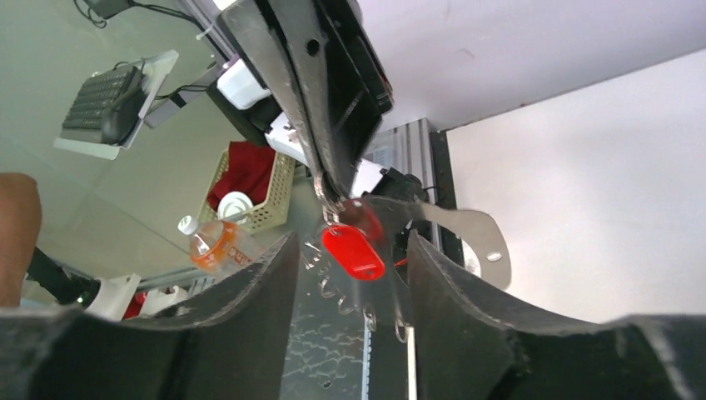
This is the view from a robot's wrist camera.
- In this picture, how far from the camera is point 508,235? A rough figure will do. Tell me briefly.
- The depth of point 508,235 is 55 centimetres.
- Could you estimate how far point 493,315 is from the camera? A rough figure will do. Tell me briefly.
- Relative to the camera, point 493,315 sits at a depth of 7 centimetres.
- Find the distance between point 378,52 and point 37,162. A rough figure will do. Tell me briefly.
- The segment joining point 378,52 and point 37,162 has a length of 138 centimetres.
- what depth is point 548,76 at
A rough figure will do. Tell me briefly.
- Point 548,76 appears at a camera distance of 71 centimetres.
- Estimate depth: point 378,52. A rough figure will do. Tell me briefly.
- Looking through the camera, point 378,52 is about 70 centimetres away.
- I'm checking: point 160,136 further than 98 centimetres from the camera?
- Yes.
